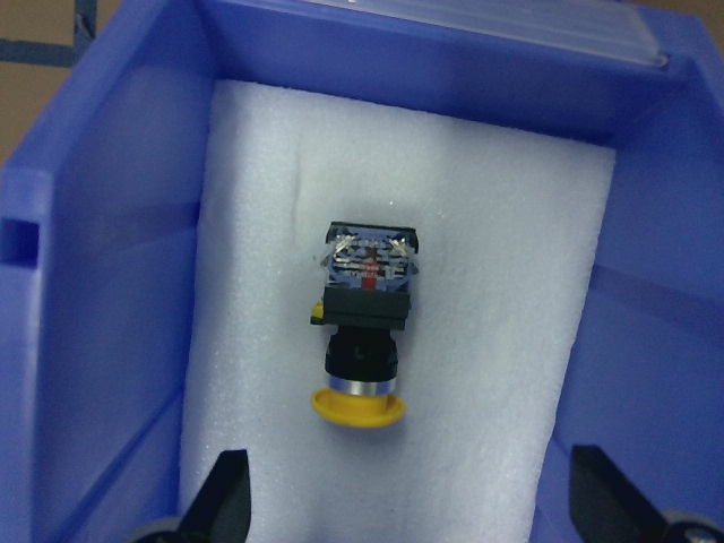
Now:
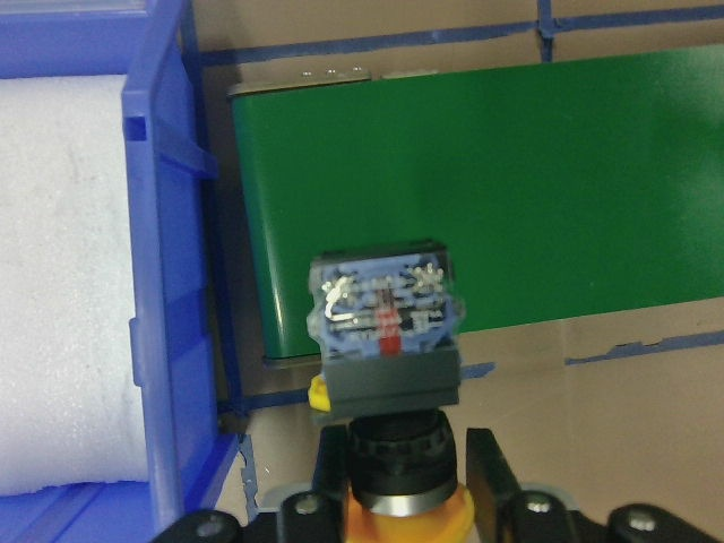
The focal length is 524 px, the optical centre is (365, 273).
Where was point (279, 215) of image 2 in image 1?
out of view
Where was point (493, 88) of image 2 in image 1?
out of view
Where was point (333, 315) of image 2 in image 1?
moved
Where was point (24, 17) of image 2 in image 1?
[494, 46]
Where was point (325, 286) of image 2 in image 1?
moved
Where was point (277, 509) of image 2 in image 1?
on the gripper
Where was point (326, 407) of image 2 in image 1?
moved
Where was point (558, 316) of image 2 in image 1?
out of view
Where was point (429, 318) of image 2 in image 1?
moved
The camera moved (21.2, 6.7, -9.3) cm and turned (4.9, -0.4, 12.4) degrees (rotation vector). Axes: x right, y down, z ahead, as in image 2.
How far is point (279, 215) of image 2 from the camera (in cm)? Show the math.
In image 1: out of view, so can't triangulate
Depth ≈ 29.2 cm
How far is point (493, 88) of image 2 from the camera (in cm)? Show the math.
In image 1: out of view, so can't triangulate
Depth ≈ 29.8 cm
